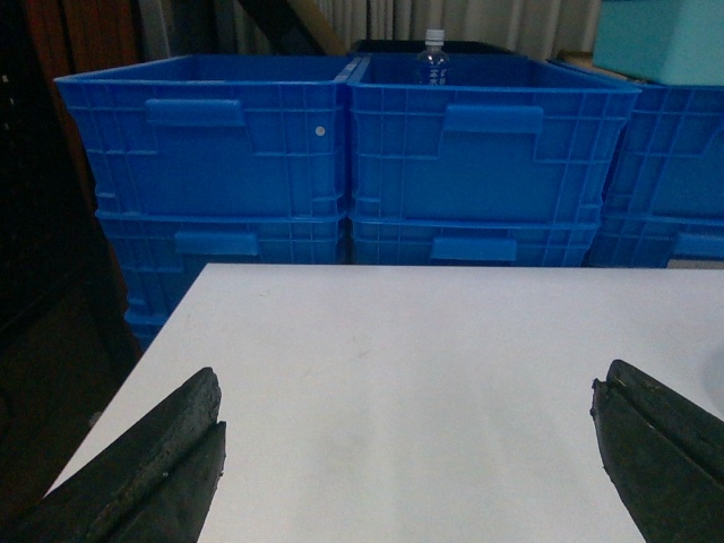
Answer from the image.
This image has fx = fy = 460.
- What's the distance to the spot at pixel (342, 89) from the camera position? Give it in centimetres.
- 49.5 centimetres
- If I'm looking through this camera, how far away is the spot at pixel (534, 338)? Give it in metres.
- 0.455 metres
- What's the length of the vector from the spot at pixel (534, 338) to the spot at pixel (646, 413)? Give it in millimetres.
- 385 millimetres
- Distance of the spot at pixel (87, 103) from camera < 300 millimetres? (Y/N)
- N
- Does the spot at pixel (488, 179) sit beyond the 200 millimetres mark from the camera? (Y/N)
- Y
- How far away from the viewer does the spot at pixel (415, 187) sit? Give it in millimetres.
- 543 millimetres
